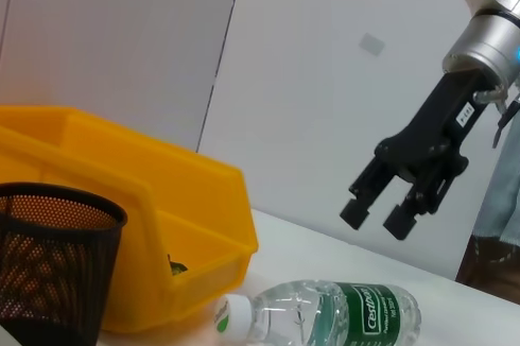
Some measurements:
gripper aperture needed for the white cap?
around 1.2 in
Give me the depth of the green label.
around 20.9 in
